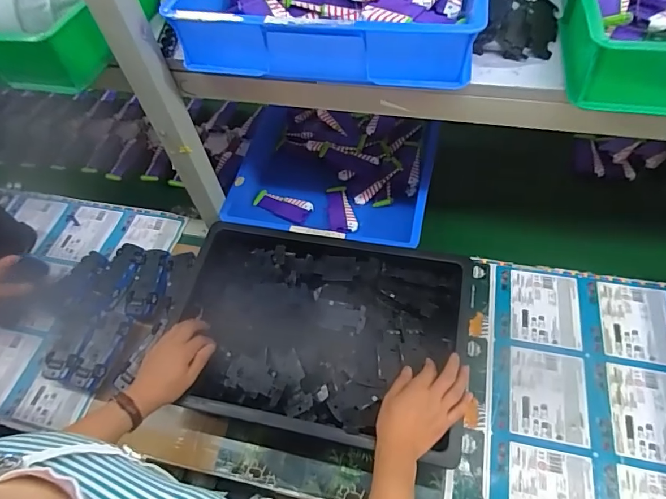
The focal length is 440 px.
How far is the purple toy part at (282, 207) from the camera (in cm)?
89.0
